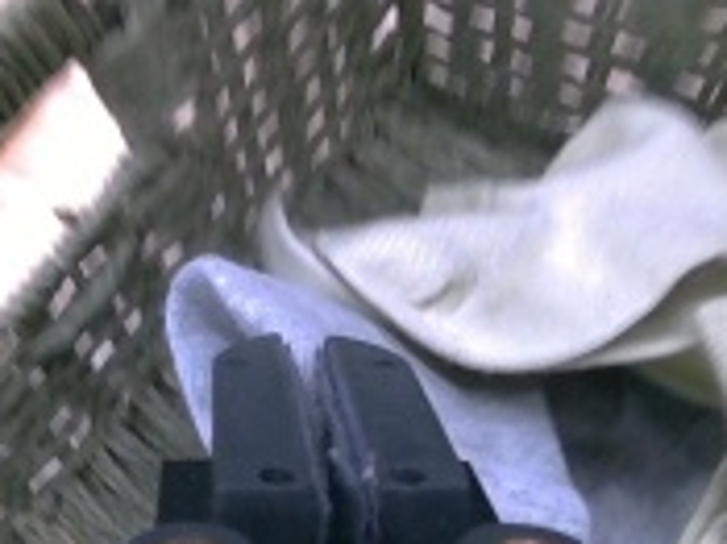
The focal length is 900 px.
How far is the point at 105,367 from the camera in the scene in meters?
0.20

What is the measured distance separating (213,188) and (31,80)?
0.06 meters

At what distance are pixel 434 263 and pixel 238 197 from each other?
5.1cm

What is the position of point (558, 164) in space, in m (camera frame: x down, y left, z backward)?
(-0.022, -0.040, -0.204)

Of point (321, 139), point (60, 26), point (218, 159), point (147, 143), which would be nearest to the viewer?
point (60, 26)

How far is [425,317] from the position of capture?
0.19 metres

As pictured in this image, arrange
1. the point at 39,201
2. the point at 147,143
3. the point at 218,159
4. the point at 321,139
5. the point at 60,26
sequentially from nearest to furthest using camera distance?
the point at 60,26 < the point at 147,143 < the point at 218,159 < the point at 321,139 < the point at 39,201

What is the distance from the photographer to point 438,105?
0.26 m

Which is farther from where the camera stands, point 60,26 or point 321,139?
point 321,139

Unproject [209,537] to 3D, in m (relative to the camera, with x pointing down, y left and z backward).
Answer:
(0.021, 0.012, -0.070)

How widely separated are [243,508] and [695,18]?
157 mm

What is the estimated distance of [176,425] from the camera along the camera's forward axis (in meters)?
0.22

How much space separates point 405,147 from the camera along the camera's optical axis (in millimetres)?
251

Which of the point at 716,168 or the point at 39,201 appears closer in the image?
the point at 716,168

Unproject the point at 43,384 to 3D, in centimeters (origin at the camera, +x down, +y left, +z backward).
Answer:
(2.4, 6.8, -18.3)

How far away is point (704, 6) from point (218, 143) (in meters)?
0.10

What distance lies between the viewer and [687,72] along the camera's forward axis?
20.7 cm

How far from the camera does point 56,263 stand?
17.0 centimetres

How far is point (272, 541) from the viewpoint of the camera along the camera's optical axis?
7.6cm

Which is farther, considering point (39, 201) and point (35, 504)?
point (39, 201)

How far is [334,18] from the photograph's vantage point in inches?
8.47

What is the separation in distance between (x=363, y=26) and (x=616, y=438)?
11.3 centimetres

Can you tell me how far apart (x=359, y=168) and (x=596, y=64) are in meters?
0.06
